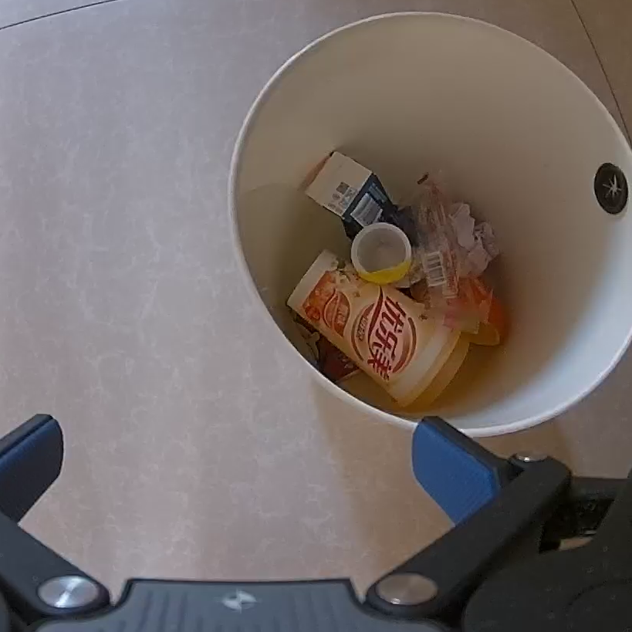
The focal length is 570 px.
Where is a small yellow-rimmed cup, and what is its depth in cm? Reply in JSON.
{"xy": [380, 253], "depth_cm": 43.0}
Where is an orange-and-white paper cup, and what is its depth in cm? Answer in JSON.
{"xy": [376, 339], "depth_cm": 41.6}
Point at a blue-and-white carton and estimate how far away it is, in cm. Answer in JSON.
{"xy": [344, 184], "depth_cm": 41.8}
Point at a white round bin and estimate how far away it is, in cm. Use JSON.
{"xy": [539, 76], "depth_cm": 30.5}
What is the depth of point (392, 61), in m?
0.348
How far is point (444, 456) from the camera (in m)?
0.115
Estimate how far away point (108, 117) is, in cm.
60.8
